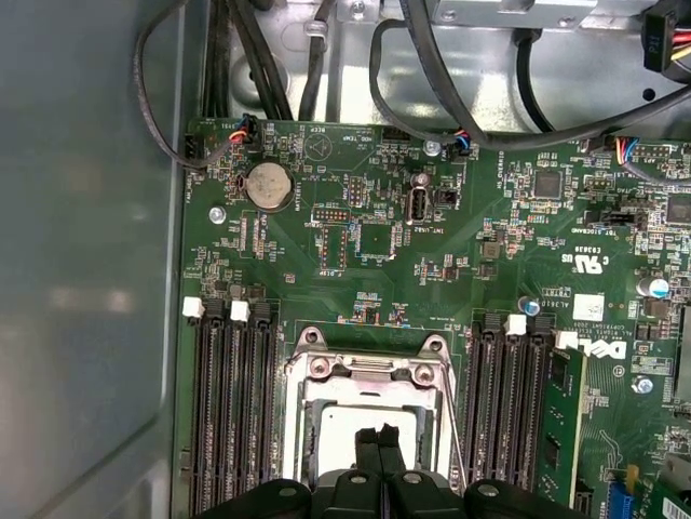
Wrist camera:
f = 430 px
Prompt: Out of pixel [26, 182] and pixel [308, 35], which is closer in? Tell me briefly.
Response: Going with pixel [26, 182].

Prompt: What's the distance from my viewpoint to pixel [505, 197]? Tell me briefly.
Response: Looks like 18.8 cm.

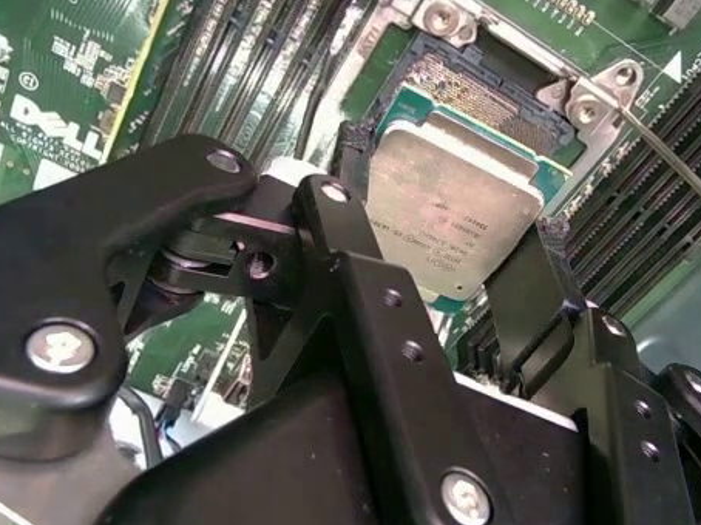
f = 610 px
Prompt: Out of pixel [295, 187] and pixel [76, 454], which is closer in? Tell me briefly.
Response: Going with pixel [76, 454].

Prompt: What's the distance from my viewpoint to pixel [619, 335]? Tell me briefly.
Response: Looks like 11.8 cm.

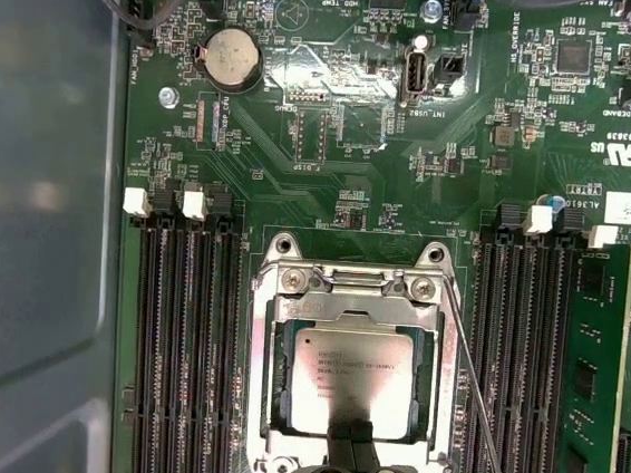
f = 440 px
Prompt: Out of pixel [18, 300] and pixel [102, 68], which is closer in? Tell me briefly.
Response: Going with pixel [18, 300].

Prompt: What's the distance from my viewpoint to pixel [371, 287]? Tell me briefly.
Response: Looks like 15.6 cm.

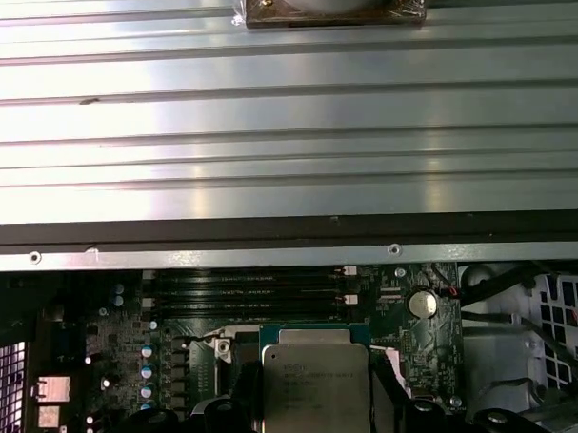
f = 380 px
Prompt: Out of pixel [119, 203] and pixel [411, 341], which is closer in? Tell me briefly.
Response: Going with pixel [411, 341].

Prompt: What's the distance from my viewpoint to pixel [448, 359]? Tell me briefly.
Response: Looks like 27.7 cm.

